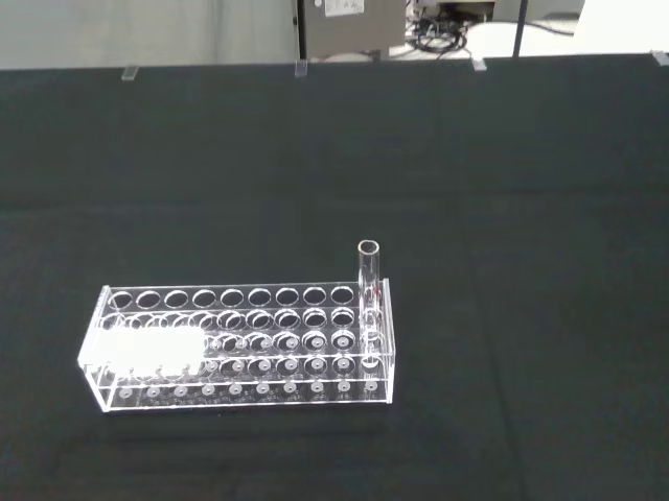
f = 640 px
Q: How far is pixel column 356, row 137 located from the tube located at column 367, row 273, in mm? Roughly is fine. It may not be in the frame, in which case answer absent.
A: 392
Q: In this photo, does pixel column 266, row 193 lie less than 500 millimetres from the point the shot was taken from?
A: no
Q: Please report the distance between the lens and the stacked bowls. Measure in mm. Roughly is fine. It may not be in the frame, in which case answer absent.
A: absent
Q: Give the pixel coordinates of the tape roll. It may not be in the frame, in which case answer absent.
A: absent
